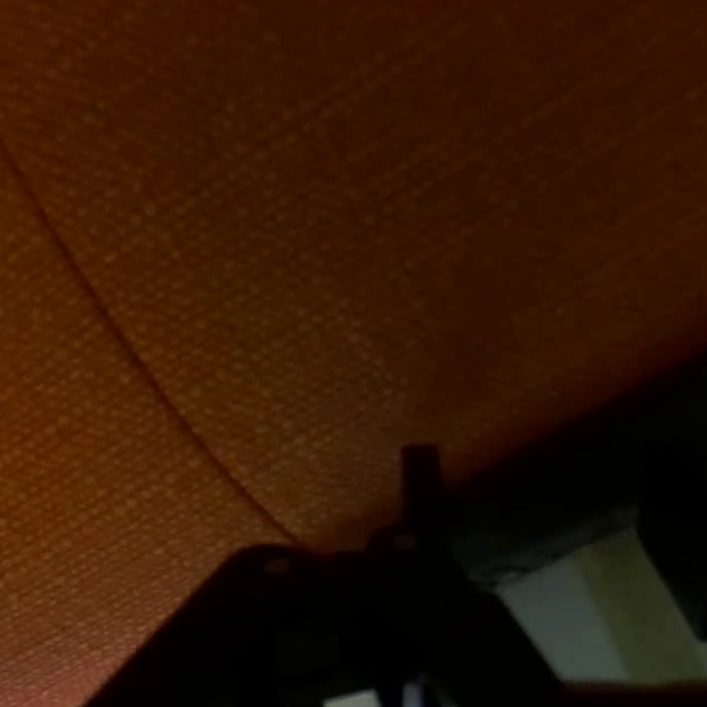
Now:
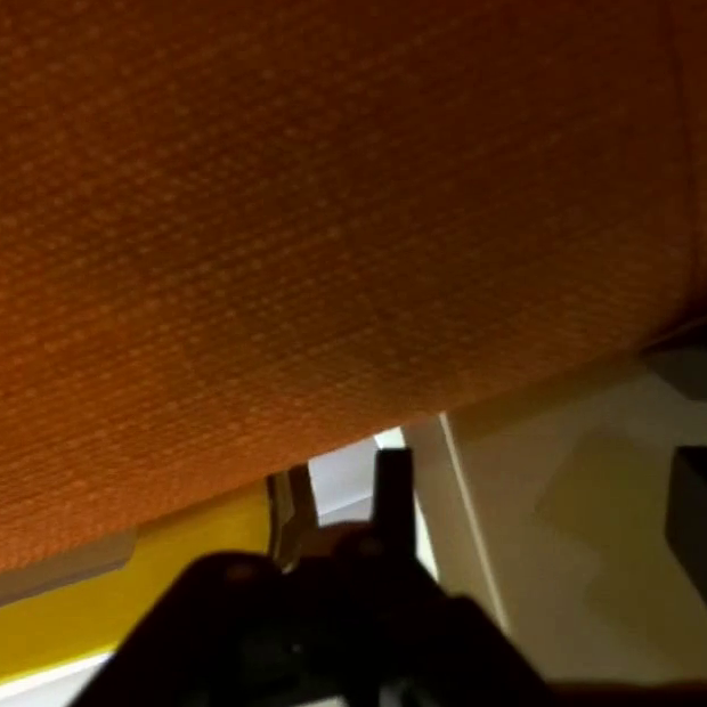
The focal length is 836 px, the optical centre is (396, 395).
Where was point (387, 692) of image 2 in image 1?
on the gripper
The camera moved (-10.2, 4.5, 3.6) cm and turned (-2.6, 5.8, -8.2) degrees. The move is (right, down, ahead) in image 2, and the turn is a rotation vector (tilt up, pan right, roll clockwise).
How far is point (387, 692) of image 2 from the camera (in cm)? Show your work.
Match in image 1: it moves with the camera, so can't triangulate
Depth ≈ 10.4 cm
